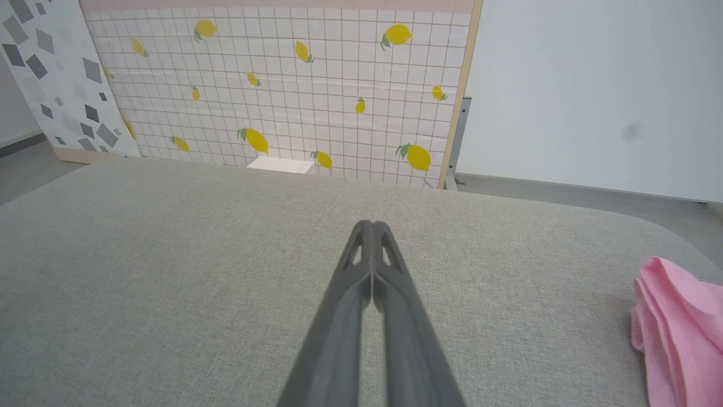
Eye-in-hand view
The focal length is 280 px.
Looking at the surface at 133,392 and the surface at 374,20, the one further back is the surface at 374,20.
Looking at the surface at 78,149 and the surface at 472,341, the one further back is the surface at 78,149.
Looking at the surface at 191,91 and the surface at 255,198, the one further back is the surface at 191,91.
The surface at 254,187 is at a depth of 40 centimeters.
